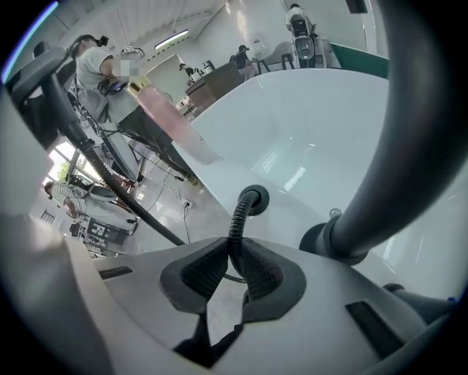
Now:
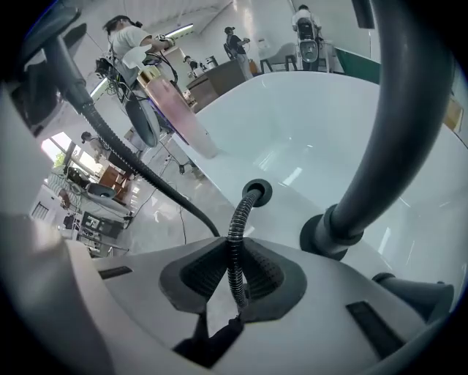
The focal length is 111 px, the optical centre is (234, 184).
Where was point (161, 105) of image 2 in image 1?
[154, 114]
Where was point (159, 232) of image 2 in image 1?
[163, 238]
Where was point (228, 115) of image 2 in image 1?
[226, 119]
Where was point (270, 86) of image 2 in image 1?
[267, 86]
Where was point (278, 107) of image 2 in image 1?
[276, 107]
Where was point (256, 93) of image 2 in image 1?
[253, 95]
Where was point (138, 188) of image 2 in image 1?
[143, 194]
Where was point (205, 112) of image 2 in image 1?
[202, 117]
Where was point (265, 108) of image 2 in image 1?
[263, 109]
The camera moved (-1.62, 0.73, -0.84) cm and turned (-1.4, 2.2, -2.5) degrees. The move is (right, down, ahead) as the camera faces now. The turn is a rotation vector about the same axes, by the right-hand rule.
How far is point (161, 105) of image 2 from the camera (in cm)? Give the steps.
Match in image 1: (154, 114)
Lens distortion: too large to triangulate
Depth ≈ 15.8 cm
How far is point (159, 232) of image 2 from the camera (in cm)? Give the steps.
Match in image 1: (163, 238)
Lens distortion: too large to triangulate
Depth ≈ 106.9 cm
